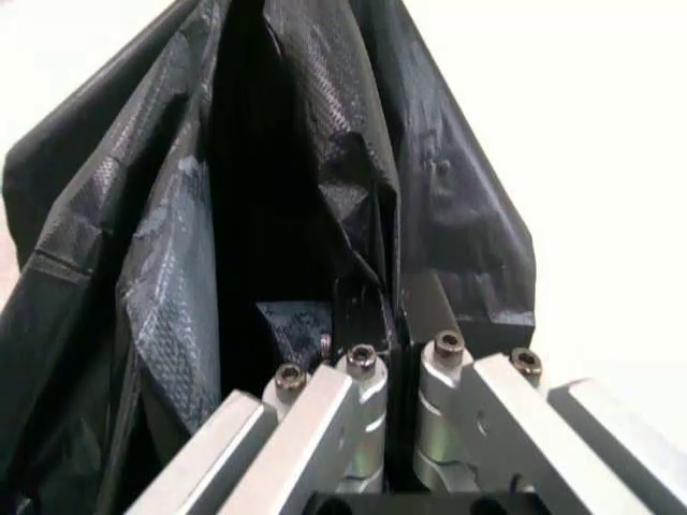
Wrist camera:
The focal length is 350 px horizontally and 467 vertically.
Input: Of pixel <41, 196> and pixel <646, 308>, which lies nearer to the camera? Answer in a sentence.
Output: Looking at pixel <41, 196> and pixel <646, 308>, the camera sits closer to pixel <41, 196>.
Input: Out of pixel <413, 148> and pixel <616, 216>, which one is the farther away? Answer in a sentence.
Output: In terms of distance to the camera, between pixel <413, 148> and pixel <616, 216> the larger belongs to pixel <616, 216>.
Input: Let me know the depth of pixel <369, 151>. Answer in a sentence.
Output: The depth of pixel <369, 151> is 0.11 m.
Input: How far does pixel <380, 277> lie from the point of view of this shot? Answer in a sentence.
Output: The camera sees pixel <380, 277> at a depth of 0.11 m.
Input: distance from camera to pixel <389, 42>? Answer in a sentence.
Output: The estimated depth of pixel <389, 42> from the camera is 0.15 m.
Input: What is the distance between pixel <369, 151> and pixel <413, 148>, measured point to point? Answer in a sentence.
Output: Pixel <369, 151> and pixel <413, 148> are 0.05 m apart.
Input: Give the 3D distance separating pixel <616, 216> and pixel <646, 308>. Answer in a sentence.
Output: The direct distance between pixel <616, 216> and pixel <646, 308> works out to 0.06 m.
